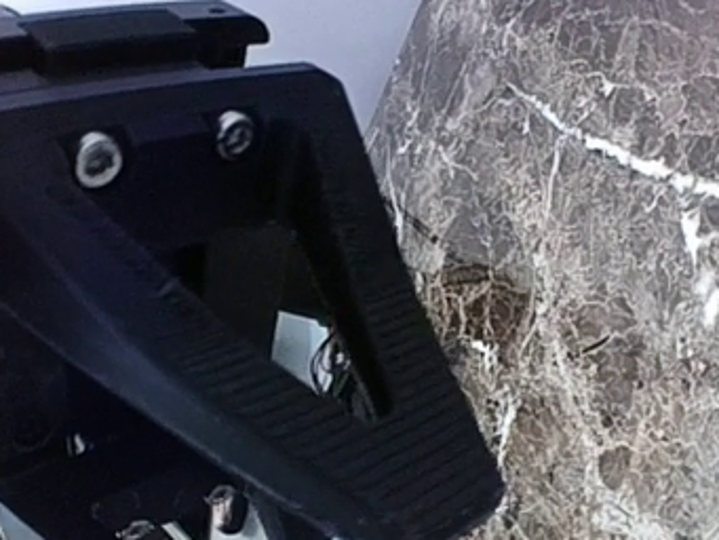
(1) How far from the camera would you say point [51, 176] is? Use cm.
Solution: 8.4 centimetres
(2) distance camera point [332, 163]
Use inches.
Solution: 4.2 inches
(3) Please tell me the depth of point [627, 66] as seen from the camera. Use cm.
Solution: 28.2 centimetres
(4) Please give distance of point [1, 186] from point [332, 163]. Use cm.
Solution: 4.7 centimetres
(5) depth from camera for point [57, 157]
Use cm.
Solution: 8.6 centimetres
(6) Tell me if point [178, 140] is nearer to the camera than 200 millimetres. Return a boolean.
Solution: true
